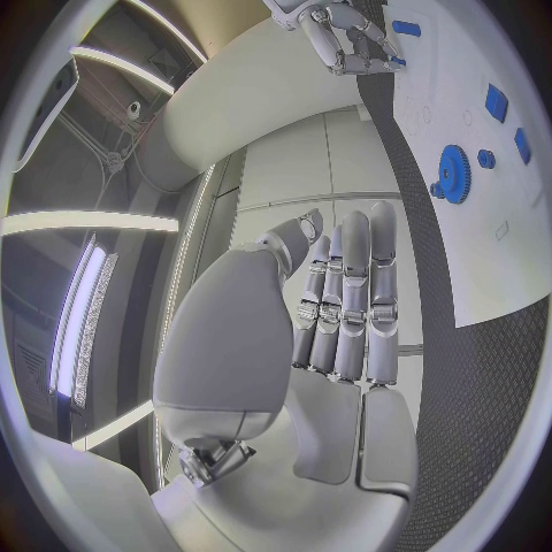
Please compare point x=143, y=276 and point x=399, y=216 and say which is nearer to the camera. Reply in plain English.
Point x=399, y=216 is closer to the camera.
Find the depth of point x=257, y=120. Give it in centimetres. Reply in plain English.
Depth: 107.6 cm.
Point x=308, y=161 from point x=257, y=120, distance? Give it in centimetres. Reply in plain English.
Just about 53.9 cm.
How far away from the viewer does point x=308, y=161 sit? Give it in centimetres. Reply in plain English.
It's roughly 113.1 cm from the lens.
